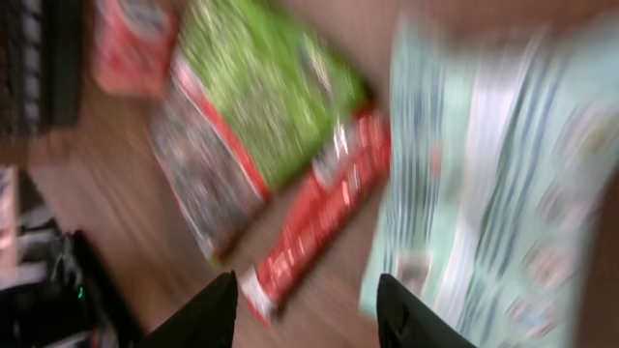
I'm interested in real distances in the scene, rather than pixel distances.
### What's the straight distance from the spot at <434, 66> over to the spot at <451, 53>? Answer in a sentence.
Measured in 3D, the distance from the spot at <434, 66> to the spot at <451, 53> is 0.8cm.

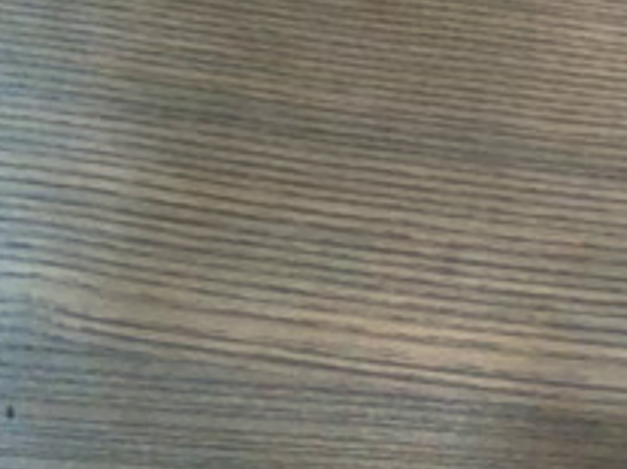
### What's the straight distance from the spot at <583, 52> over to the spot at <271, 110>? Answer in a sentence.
Measured in 3D, the distance from the spot at <583, 52> to the spot at <271, 110> is 7.1cm.

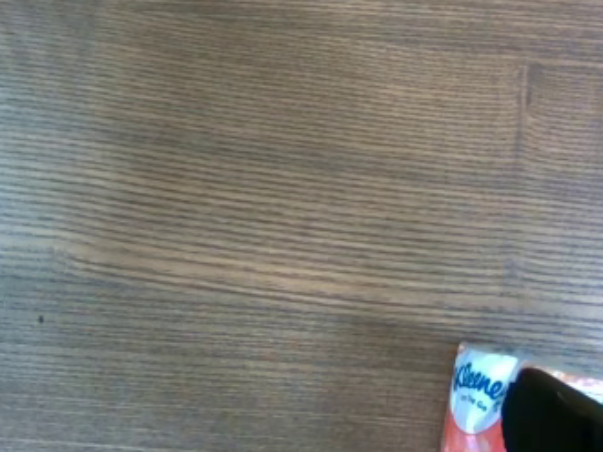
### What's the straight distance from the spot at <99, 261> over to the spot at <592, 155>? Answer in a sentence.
Measured in 3D, the distance from the spot at <99, 261> to the spot at <592, 155> is 18.6cm.

